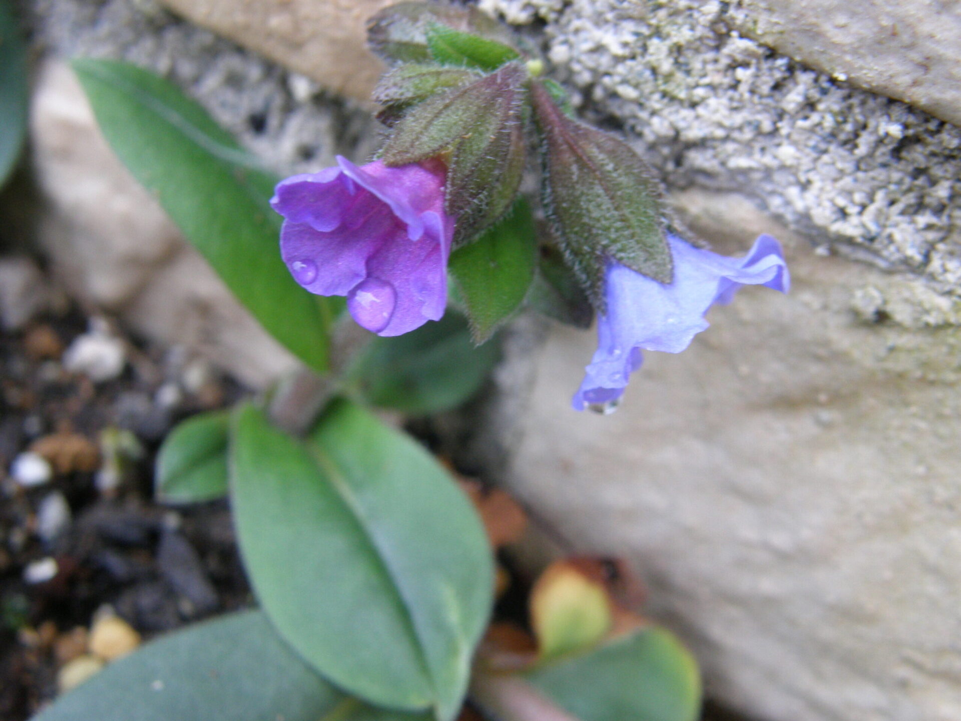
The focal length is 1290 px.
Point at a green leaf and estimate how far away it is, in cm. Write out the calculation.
Location: (205, 194)
Edge pixels: (90, 59), (327, 364)
Apparent span = sqrt((327 - 90)^2 + (364 - 59)^2) = 386 px
Physical span ≈ 3.4 cm
Depth = focal length * physical span / apparent span = 1290 * 3.4 / 386 = 11.4 cm
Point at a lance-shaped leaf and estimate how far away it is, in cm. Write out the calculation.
Location: (599, 200)
Edge pixels: (537, 83), (658, 281)
Apparent span = sqrt((658 - 537)^2 + (281 - 83)^2) = 232 px
Physical span ≈ 1.7 cm
Depth = focal length * physical span / apparent span = 1290 * 1.7 / 232 = 9.5 cm
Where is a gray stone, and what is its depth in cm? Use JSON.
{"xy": [96, 354], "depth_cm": 14.1}
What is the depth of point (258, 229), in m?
0.12
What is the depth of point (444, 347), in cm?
13.2
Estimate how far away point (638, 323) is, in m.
0.09
